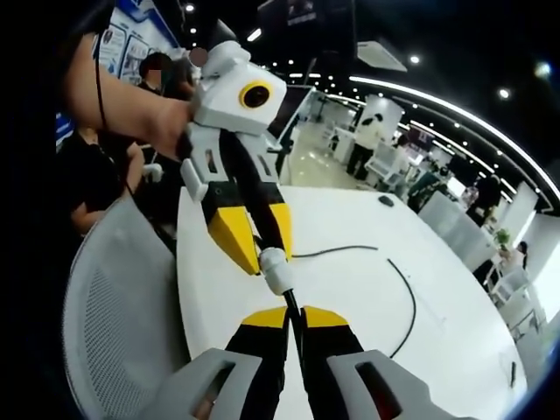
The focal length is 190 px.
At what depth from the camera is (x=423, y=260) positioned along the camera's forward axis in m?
0.57

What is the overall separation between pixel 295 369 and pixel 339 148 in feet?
14.45

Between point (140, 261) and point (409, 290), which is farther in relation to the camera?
point (409, 290)

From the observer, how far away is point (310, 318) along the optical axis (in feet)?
0.29

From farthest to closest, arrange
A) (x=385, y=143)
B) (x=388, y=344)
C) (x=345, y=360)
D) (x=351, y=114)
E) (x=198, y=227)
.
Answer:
(x=351, y=114), (x=385, y=143), (x=198, y=227), (x=388, y=344), (x=345, y=360)

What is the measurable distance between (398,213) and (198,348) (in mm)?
1007

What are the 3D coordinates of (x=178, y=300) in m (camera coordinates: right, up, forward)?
(-0.207, -0.157, 0.282)

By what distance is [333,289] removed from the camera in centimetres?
38.3

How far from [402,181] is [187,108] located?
3287 millimetres

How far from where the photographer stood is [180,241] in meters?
0.37

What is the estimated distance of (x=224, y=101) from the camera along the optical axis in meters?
0.12

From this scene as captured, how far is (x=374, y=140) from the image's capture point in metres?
2.85

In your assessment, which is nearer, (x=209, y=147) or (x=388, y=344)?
(x=209, y=147)

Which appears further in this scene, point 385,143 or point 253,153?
point 385,143

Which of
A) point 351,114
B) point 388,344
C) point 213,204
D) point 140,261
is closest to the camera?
point 213,204

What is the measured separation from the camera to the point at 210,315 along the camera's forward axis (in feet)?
0.87

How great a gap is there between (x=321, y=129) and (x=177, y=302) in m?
5.56

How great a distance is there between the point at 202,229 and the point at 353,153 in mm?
3666

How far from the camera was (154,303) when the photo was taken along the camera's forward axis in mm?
224

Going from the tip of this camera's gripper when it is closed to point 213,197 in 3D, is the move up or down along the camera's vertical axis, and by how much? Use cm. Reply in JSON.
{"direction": "up", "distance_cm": 7.5}

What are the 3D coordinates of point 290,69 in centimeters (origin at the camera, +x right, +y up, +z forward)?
(5.5, 441.6, 421.8)

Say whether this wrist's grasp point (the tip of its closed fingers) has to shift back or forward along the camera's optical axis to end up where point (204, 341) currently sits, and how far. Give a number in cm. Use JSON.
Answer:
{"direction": "forward", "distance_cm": 9.7}

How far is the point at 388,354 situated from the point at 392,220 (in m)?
0.62

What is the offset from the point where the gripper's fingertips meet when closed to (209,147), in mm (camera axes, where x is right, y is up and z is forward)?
(-64, 116, 0)

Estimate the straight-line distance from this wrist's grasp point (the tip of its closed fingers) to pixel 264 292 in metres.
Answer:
0.23

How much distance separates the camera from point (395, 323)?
33.2 centimetres

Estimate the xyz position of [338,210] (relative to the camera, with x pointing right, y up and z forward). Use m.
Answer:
(0.187, 0.028, 0.676)
